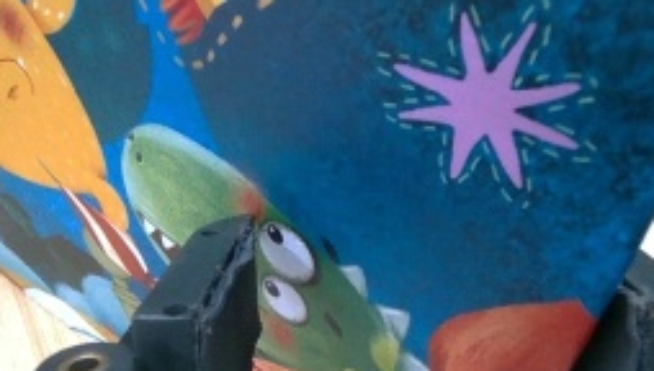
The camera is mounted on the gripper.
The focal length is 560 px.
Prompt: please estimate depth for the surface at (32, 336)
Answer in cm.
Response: Around 20.6 centimetres.

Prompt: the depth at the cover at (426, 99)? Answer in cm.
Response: It's 7.5 centimetres away.

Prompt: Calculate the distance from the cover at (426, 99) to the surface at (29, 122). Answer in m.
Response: approx 0.114 metres

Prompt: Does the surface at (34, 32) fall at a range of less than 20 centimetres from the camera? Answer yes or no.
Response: yes

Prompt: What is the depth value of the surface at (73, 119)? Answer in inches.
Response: Somewhere near 5.3 inches.

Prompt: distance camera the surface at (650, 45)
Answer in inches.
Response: The camera is 2.1 inches from the surface at (650, 45).

